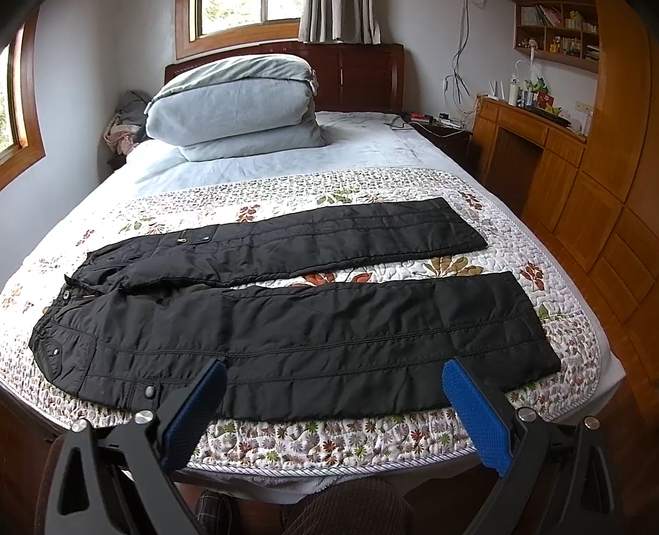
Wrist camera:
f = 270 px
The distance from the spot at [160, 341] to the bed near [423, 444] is 0.39 m.
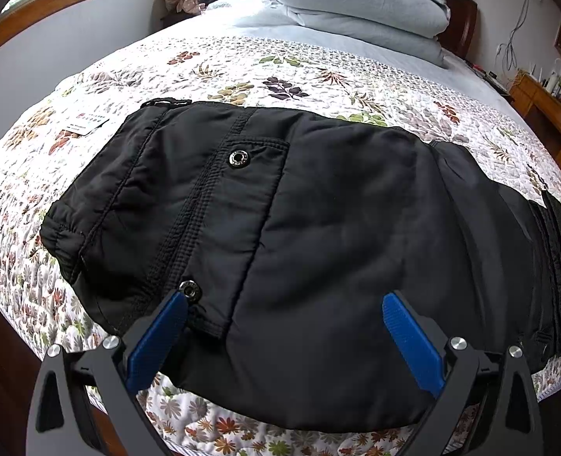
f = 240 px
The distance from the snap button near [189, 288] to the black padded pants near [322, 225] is 0.09 m.
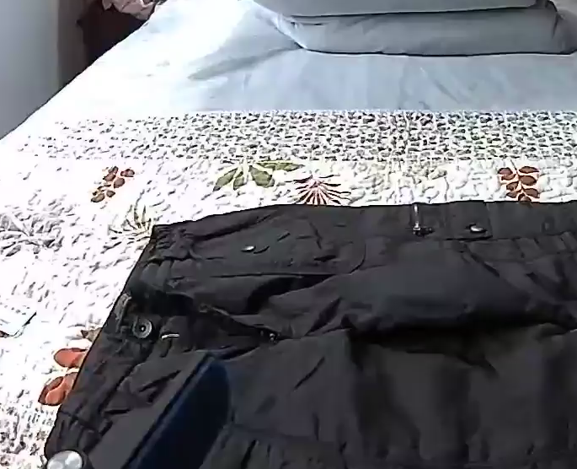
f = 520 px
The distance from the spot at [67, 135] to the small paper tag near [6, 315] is 0.50 m.
